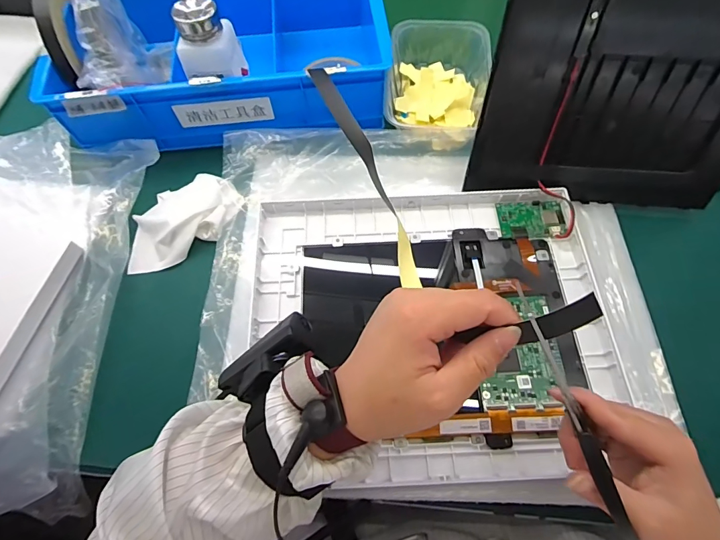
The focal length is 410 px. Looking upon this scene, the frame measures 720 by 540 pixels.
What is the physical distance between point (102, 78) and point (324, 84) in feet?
0.699

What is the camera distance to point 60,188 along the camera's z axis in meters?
0.429

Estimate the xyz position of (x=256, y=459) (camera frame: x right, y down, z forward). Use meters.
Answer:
(-0.058, 0.107, 0.229)

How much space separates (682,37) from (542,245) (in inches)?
7.36

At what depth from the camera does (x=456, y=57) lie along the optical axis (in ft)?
1.648

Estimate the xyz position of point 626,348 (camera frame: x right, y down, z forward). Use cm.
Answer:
(23.0, 6.8, 35.0)

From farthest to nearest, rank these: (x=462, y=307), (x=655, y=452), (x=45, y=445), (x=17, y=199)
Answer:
(x=17, y=199) → (x=45, y=445) → (x=655, y=452) → (x=462, y=307)

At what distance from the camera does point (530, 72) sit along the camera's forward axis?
332 millimetres

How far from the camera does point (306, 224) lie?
0.404 meters

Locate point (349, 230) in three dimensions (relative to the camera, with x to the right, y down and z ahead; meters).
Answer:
(-0.010, -0.039, 0.400)

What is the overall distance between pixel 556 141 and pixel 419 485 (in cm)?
31.8

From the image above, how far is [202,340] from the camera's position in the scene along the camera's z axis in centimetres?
35.7

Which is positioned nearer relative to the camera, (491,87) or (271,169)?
(491,87)

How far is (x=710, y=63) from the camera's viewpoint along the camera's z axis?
0.322m

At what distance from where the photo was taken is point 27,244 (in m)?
0.399

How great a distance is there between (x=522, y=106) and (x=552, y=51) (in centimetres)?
4.5

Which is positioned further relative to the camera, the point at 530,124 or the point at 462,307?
the point at 530,124

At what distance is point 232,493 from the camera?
0.737 feet

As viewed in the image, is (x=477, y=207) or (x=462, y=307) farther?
(x=477, y=207)

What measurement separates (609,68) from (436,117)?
0.578 feet

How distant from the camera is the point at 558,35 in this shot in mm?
312

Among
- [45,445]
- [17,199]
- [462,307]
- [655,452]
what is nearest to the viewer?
[462,307]
